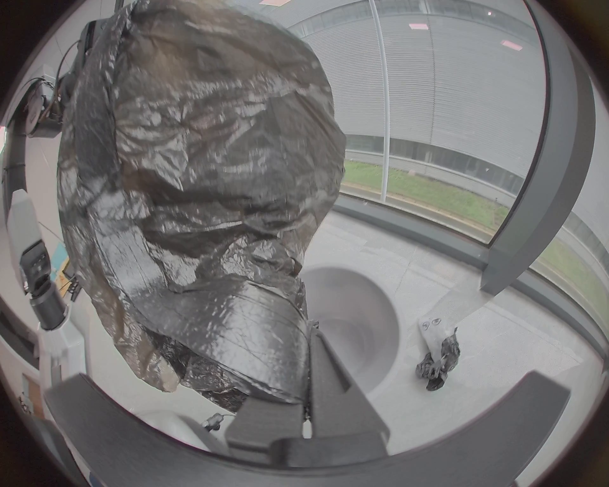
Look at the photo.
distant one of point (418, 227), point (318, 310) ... Point (418, 227)
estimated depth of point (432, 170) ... 43.8 centimetres
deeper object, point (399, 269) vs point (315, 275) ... Point (399, 269)
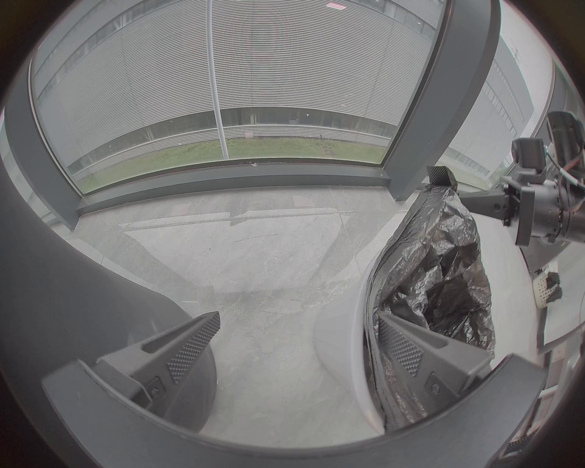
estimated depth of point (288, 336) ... 29.7 centimetres
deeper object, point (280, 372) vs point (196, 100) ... Point (196, 100)
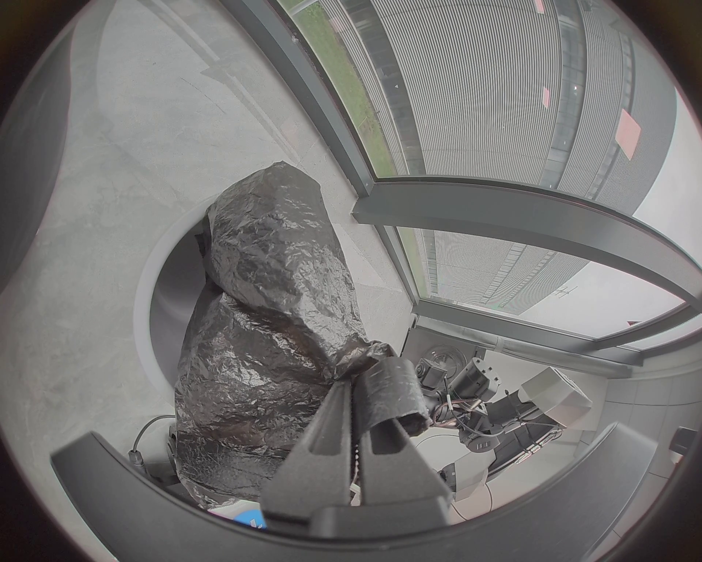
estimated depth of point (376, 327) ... 111.2 centimetres
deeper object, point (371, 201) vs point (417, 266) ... Point (417, 266)
